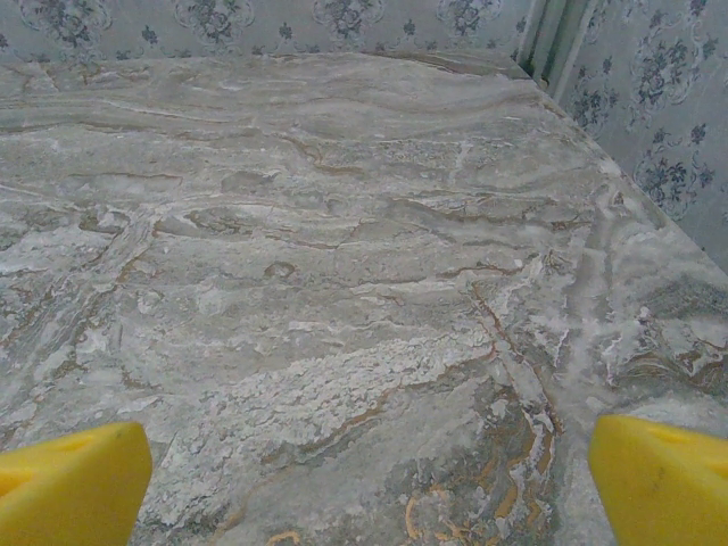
pixel 2,236 depth value ... 9.1 inches
depth to pixel 159,220 ... 9.6 inches
sensor-to-pixel 658,529 distance ... 2.9 inches
camera range to pixel 170,378 ... 7.1 inches
deeper object, pixel 300,29 vs pixel 481,527 ... pixel 300,29
pixel 110,466 depth from viewpoint ... 3.2 inches
